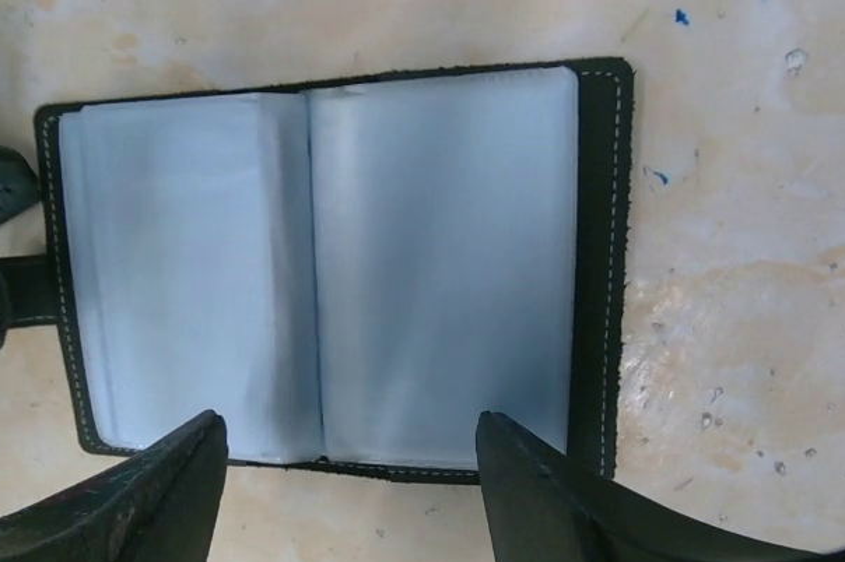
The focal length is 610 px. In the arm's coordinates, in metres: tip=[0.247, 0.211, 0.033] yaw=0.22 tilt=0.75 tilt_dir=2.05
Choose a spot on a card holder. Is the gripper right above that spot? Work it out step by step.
Card holder: pixel (25, 283)
Going straight down, the gripper lands at: (363, 411)
Error right in the picture ≈ -0.101 m
Error up in the picture ≈ 0.033 m
Picture right, in the arm's axes = (cos(yaw), sin(yaw)) = (cos(0.22), sin(0.22)) = (0.976, 0.218)
Picture up, in the arm's axes = (-sin(yaw), cos(yaw)) = (-0.218, 0.976)
Move = error right × picture right + error up × picture up = -0.101 × (0.976, 0.218) + 0.033 × (-0.218, 0.976) = (-0.106, 0.010) m
Target = tip + move = (0.247, 0.211) + (-0.106, 0.010) = (0.141, 0.221) m
Length of the move = √((-0.106)² + 0.010²) = 0.106 m
Lined up (within 0.02 m)? 0.106 ≥ 0.02, so no
